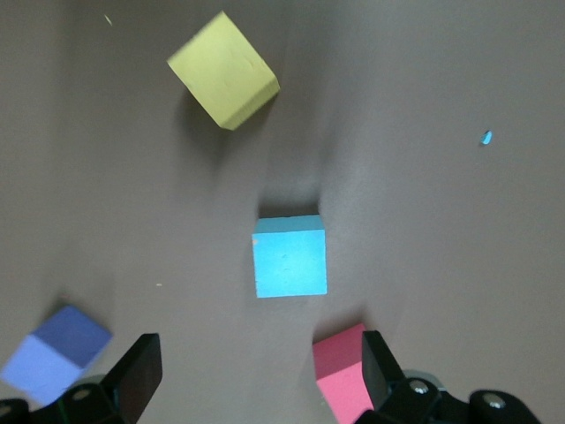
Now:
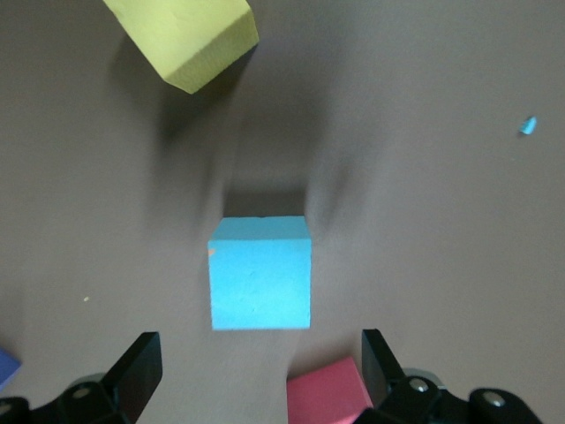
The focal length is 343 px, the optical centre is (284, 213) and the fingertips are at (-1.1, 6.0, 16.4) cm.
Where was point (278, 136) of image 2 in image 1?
[297, 157]
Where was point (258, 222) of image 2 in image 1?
[286, 220]
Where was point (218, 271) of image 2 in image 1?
[260, 255]
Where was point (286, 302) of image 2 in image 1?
[309, 276]
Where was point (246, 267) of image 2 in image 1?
[279, 252]
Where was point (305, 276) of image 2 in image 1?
[322, 257]
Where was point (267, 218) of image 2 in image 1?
[292, 217]
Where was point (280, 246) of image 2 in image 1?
[302, 237]
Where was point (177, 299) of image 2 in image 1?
[228, 279]
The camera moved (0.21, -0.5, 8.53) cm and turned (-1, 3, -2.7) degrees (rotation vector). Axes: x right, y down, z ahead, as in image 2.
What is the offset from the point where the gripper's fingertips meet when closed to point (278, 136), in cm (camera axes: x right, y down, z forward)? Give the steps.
Match in image 1: (297, 157)
Lens distortion: small
Without the rotation = (297, 157) rotated by (1, -3, 2.7) degrees = (282, 151)
Shift in y = 151 - 136 = 15 px
Pixels from centre = 151 - 213 = -62 px
Depth = (focal length · move down - pixels from centre · move ahead) / shift = (343 · (-0.5) - (-62) · 8.53) / 15 = (-171.5 - (-528.86)) / 15 = 357.36 / 15 = 23.8 cm
Right of the camera = (x - centre x) · depth / focal length = (278 - 284) · 23.8 / 343 = -0.4 cm
Down from the camera = (y - centre y) · depth / focal length = (136 - 213) · 23.8 / 343 = -5.3 cm
Offset = (right, down, depth) - fingertips = (-0.4, -5.3, 23.8) - (-1.1, 6.0, 16.4) = (0.7, -11.3, 7.4) cm
Between the fingers? no
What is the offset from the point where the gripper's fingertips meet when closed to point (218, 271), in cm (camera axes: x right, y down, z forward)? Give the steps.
Match in image 1: (260, 255)
Lens distortion: small
Without the rotation = (260, 255) rotated by (1, -3, 2.7) degrees = (240, 248)
Shift in y = 248 - 271 = -23 px
Pixels from centre = 248 - 213 = 35 px
Depth = (focal length · move down - pixels from centre · move ahead) / shift = (343 · (-0.5) - 35 · 8.53) / (-23) = (-171.5 - 298.55) / (-23) = -470.05 / (-23) = 20.4 cm
Right of the camera = (x - centre x) · depth / focal length = (218 - 284) · 20.4 / 343 = -3.9 cm
Down from the camera = (y - centre y) · depth / focal length = (271 - 213) · 20.4 / 343 = 3.4 cm
Offset = (right, down, depth) - fingertips = (-3.9, 3.4, 20.4) - (-1.1, 6.0, 16.4) = (-2.8, -2.6, 4.0) cm
Between the fingers? no
